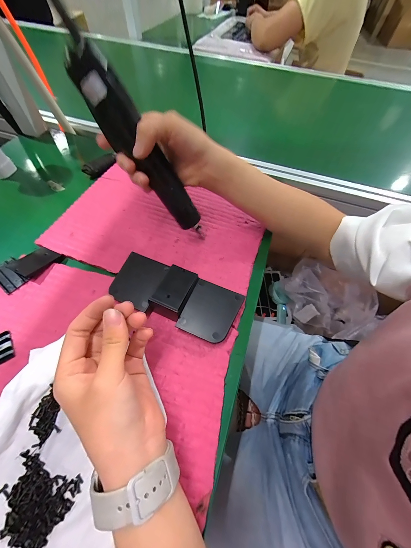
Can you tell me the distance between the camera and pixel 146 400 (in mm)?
182

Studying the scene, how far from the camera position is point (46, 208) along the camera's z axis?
1.763ft

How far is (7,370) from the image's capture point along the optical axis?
0.788ft

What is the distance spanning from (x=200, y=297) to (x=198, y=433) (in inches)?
5.57

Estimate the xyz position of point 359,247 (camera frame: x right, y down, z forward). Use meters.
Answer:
(0.191, -0.032, 0.272)

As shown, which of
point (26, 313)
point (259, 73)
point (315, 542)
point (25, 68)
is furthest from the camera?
point (259, 73)

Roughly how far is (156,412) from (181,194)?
24.1 cm

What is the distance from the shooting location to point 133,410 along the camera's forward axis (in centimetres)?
15.8

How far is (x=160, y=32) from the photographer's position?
3.503 feet

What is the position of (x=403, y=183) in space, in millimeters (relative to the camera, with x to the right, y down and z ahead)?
(974, -447, 1081)

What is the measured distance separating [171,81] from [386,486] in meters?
1.39

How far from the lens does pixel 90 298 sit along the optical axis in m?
0.29

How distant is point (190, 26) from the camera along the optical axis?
3.809 feet

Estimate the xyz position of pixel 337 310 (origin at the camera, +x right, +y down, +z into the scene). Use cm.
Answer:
(54.9, 15.2, 91.5)

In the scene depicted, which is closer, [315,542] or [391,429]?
[391,429]

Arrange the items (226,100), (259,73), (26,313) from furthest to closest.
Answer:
(226,100), (259,73), (26,313)

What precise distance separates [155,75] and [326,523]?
148.3cm

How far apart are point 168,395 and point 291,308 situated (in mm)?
880

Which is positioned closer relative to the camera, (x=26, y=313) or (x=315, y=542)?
(x=26, y=313)

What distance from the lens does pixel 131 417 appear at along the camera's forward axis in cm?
15.5

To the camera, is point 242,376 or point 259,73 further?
point 259,73

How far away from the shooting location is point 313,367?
1.269 ft

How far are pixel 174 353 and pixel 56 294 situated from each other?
0.585 ft
